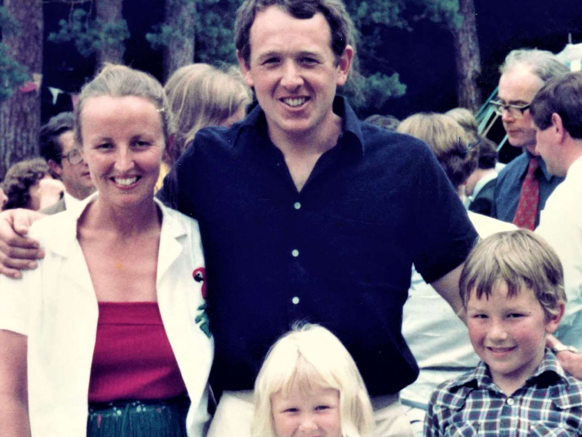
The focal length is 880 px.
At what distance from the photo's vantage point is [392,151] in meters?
2.58

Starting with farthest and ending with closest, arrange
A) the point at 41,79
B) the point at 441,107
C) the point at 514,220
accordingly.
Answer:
the point at 441,107 > the point at 41,79 > the point at 514,220

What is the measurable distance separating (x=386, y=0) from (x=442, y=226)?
11.4 meters

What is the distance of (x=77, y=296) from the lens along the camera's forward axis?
2434 mm

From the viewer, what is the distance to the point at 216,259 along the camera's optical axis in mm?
2602

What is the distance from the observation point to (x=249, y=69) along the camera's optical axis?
2.65 meters

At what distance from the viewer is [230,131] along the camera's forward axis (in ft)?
8.97

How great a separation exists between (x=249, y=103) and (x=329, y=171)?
4.53 ft

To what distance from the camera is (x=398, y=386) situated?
257 centimetres

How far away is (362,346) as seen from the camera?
2.50 meters

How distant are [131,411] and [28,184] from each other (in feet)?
12.8

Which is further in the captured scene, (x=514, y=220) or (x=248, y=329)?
(x=514, y=220)

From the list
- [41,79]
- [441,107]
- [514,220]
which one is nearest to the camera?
[514,220]

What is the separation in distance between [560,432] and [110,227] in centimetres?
138

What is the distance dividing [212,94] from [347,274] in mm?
1420

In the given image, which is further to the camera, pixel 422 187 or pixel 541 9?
pixel 541 9

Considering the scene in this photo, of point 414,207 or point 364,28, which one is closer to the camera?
point 414,207

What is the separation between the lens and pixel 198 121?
3.62m

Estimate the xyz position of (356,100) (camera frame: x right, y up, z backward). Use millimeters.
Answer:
(1040, 1868, -13949)

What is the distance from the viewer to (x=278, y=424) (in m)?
2.45

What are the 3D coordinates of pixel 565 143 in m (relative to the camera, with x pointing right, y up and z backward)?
(1.14, 0.31, -3.64)

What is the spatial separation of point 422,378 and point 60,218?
143 cm

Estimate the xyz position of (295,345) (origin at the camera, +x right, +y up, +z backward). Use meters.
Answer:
(0.01, -0.35, -2.40)
